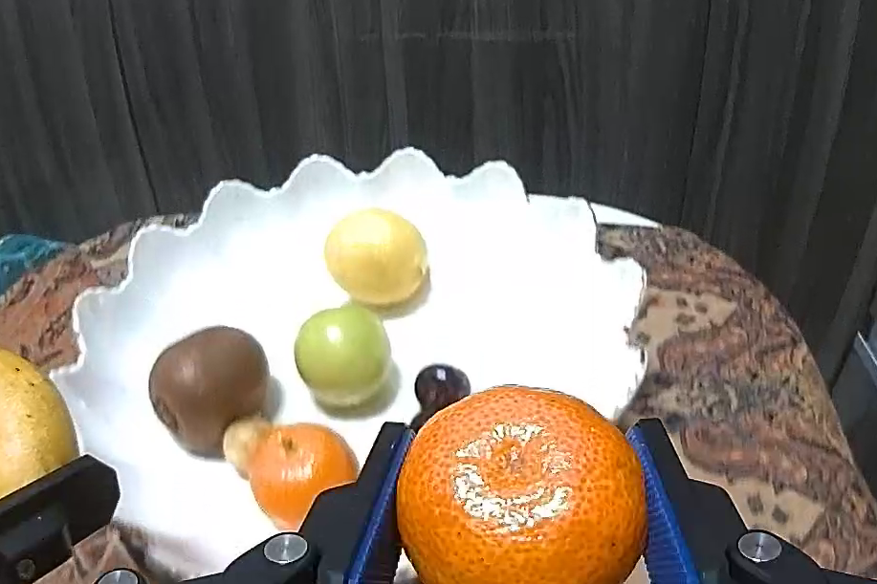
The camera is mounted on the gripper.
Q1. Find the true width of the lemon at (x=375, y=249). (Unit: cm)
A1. 5.8

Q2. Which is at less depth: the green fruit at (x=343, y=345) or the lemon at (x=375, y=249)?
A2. green fruit

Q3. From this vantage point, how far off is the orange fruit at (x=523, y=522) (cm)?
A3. 8.5

